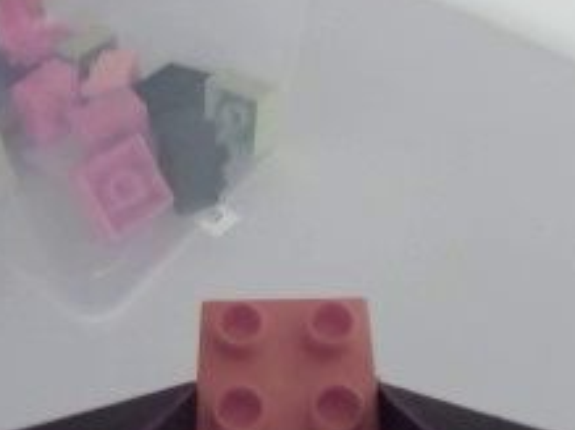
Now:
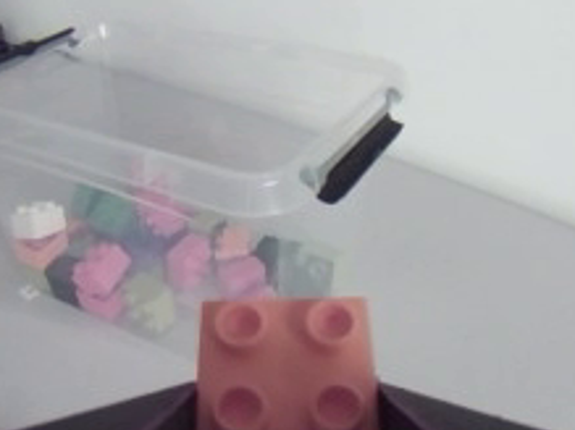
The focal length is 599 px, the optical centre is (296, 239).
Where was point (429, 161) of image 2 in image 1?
out of view
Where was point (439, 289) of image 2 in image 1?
[434, 160]
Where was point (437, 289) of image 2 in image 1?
[430, 160]
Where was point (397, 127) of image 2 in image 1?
out of view
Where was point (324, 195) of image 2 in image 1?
out of view
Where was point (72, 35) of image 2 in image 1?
out of view
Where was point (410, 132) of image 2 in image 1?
out of view
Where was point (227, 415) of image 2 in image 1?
on the gripper
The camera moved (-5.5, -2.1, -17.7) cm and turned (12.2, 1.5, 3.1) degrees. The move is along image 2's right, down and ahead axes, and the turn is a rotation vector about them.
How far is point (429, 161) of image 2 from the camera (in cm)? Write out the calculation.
In image 1: out of view, so can't triangulate
Depth by eye ~ 63.6 cm
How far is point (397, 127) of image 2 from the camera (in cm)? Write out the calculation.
In image 1: out of view, so can't triangulate
Depth by eye ~ 35.6 cm
